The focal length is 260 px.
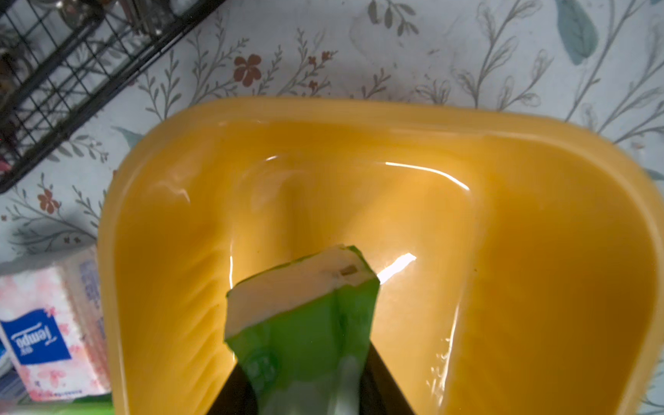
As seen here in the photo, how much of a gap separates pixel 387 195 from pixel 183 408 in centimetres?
13.5

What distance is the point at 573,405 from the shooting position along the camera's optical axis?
3.70 inches

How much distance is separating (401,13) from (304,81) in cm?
5.3

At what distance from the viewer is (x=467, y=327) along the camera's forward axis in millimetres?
146

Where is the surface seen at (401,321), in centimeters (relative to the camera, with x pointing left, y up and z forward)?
(-3.9, -6.0, 15.2)

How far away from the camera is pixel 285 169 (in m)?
0.130

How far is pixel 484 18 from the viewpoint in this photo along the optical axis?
122 millimetres

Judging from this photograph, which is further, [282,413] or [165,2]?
[165,2]

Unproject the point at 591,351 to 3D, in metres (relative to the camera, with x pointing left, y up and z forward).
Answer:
(-0.082, -0.043, 0.090)

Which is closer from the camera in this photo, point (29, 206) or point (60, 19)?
point (60, 19)

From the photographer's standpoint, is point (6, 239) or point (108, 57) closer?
point (108, 57)

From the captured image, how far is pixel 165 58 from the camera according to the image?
4.92 inches

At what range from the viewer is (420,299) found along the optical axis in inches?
5.82

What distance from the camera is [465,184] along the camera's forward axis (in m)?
0.131

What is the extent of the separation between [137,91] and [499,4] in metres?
0.181

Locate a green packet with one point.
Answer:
(303,323)

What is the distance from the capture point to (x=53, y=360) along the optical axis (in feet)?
0.429

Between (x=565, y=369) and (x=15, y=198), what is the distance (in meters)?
0.283

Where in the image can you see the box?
[315, 109]
